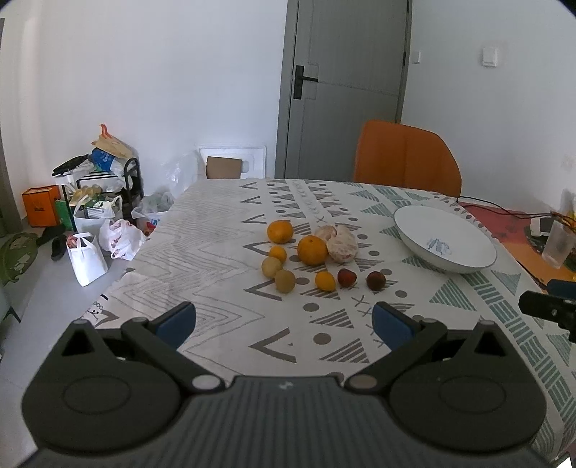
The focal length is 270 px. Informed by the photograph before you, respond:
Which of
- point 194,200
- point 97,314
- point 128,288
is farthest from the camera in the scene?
point 194,200

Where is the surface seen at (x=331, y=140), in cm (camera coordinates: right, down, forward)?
(30.8, -68.9, 174.4)

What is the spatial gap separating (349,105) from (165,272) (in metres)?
1.715

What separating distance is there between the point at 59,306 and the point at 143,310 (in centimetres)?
137.0

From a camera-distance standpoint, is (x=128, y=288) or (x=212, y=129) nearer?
(x=128, y=288)

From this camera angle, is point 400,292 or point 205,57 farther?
point 205,57

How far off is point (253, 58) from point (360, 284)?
163.9cm

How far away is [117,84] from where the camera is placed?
1332 mm

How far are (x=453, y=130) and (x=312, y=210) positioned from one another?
1.211 metres

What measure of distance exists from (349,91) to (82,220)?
1932mm

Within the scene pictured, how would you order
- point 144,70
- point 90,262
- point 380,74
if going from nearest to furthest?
point 90,262 < point 144,70 < point 380,74

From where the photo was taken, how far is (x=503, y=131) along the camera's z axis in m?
0.809

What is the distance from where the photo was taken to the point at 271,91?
1534mm

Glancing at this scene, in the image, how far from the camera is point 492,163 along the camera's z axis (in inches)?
36.12

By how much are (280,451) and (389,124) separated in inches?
40.68

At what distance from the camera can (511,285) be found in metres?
0.343

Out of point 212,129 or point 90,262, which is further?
point 212,129

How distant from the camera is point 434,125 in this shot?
1.318 m

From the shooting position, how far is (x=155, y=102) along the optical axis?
1459 mm

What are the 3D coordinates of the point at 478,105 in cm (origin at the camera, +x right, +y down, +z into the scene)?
(93.5, -66.0, 92.7)

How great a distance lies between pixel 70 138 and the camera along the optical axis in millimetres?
1444

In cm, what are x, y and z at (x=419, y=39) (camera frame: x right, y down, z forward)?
(89.4, -135.6, 125.2)

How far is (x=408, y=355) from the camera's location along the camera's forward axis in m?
0.069
